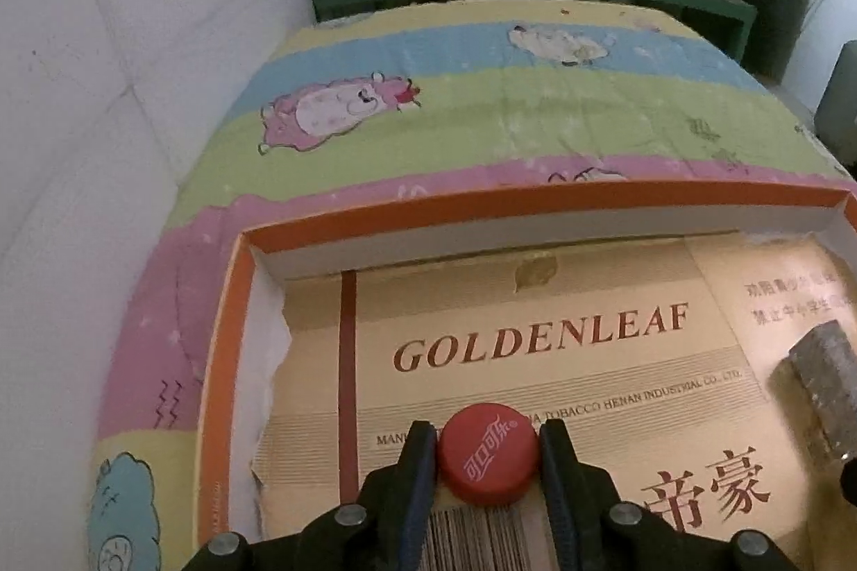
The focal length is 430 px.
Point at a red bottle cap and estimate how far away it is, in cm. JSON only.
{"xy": [489, 453], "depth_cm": 11.2}
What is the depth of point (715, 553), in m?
0.065
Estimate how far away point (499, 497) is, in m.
0.109
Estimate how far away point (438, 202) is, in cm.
14.9
